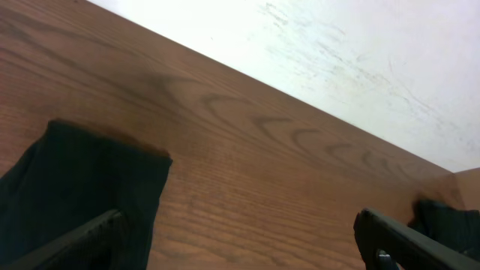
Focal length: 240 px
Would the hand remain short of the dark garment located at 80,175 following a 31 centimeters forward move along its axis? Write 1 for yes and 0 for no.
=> 0
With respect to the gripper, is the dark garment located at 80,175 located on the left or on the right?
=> Left!
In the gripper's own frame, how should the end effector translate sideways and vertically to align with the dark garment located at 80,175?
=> Left 18.1 centimeters and down 8.8 centimeters
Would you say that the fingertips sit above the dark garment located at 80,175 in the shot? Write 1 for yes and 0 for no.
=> 0
